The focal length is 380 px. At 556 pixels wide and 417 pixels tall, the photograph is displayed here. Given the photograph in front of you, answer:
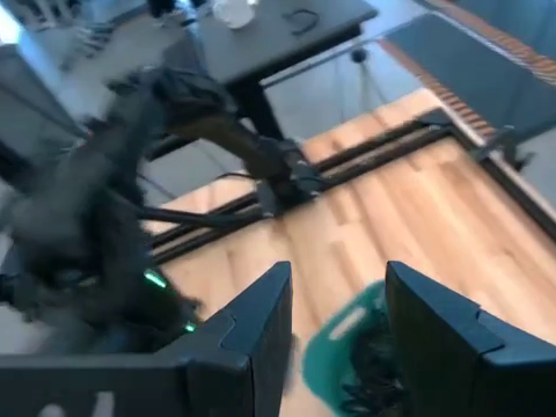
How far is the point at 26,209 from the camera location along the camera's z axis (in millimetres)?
262

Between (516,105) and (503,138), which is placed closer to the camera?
(503,138)

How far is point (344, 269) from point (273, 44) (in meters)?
0.661

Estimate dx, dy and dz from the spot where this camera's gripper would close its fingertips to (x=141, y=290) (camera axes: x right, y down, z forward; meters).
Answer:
(-0.114, 0.038, 0.162)

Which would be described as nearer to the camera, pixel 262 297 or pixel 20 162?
pixel 262 297

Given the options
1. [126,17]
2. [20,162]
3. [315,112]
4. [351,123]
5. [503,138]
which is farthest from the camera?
[126,17]

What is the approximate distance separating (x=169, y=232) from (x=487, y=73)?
2.180m

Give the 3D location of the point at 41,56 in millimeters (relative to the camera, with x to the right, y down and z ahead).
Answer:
(-2768, -1790, 4602)

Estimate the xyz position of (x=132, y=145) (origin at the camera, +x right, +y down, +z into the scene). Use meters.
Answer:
(-0.117, -0.051, 0.315)

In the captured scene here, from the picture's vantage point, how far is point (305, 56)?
0.978 meters

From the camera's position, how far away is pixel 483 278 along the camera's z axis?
0.562m

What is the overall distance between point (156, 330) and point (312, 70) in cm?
270.6

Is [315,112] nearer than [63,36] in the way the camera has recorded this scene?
Yes

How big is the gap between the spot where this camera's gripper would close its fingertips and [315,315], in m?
0.546

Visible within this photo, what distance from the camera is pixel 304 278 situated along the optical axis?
2.239ft

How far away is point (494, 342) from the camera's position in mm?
59

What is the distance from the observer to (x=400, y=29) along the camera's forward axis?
2824mm

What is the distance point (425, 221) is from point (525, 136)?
60.02 inches

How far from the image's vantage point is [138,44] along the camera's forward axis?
4.076m

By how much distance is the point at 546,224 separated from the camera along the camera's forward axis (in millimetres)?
570

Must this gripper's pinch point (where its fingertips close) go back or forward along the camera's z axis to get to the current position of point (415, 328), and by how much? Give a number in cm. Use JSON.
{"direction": "back", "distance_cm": 2.6}

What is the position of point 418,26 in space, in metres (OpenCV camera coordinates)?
(1.077, -1.393, 2.772)

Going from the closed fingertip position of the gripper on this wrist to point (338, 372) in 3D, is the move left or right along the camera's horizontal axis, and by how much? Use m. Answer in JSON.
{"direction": "right", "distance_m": 0.066}

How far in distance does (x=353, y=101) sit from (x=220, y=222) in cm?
177.9

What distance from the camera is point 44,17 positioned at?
14.922ft

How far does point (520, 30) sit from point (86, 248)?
9.582ft

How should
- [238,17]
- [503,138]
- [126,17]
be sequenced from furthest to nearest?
[126,17] → [238,17] → [503,138]
